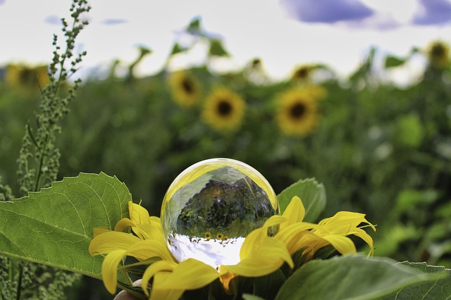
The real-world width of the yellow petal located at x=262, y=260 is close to 2.3 centimetres.
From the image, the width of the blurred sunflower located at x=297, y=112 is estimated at 13.3 centimetres.
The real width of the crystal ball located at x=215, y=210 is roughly 7.3 centimetres.
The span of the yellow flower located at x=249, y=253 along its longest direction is 16.6 centimetres.
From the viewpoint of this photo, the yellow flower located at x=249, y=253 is 48.6 centimetres away.
